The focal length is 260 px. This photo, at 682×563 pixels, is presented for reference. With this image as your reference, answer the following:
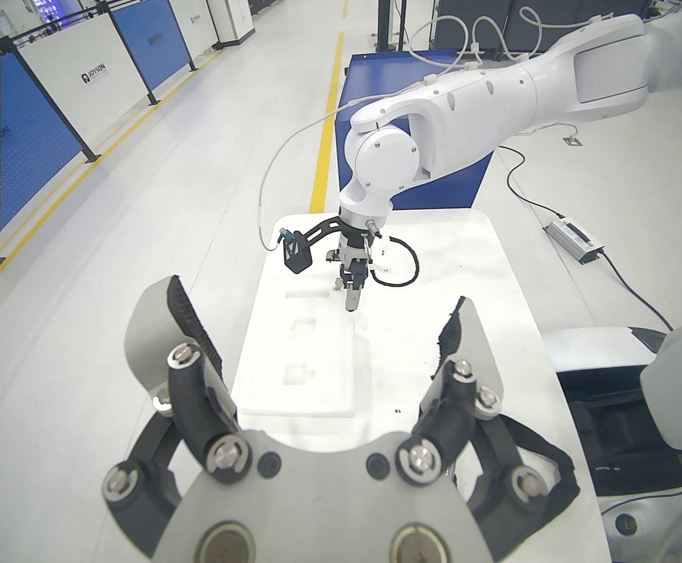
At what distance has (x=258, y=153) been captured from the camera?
2.181 meters

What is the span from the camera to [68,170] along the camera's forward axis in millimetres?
2434

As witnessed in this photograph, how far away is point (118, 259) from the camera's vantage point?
1.621 meters

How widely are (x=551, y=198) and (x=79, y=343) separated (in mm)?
2903

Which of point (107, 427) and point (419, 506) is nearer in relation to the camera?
point (419, 506)

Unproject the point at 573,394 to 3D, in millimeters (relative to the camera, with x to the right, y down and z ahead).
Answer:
(733, 322, 705)

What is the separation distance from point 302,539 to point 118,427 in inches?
55.88

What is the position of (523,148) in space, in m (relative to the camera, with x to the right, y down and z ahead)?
(1.536, -1.070, 1.887)

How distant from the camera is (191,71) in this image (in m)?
4.058

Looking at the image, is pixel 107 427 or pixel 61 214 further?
pixel 61 214

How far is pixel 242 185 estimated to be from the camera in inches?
75.97

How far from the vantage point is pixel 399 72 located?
2.755ft

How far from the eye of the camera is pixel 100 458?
954 millimetres

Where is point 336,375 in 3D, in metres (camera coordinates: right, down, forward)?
(0.018, 0.156, 0.448)

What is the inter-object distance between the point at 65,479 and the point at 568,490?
1600 millimetres

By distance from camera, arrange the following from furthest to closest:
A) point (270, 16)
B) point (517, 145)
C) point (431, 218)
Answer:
point (270, 16) → point (517, 145) → point (431, 218)

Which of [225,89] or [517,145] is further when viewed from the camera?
[225,89]

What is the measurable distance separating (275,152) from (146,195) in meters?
1.113

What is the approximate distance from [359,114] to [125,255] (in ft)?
6.289

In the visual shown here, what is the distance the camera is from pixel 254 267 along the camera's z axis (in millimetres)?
1456

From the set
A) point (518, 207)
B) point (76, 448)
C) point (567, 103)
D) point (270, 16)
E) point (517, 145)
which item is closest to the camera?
point (567, 103)

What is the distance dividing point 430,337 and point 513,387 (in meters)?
0.160

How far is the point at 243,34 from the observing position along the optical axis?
4681 millimetres
